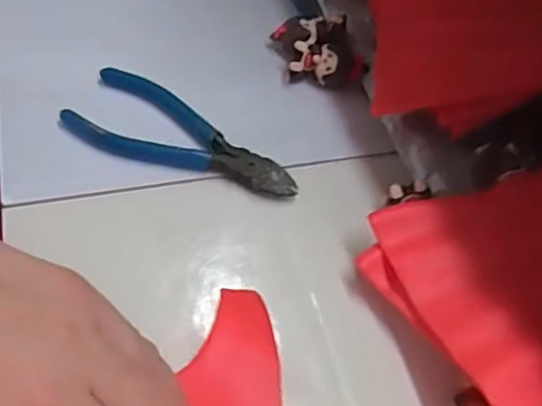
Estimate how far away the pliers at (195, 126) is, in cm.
32.7
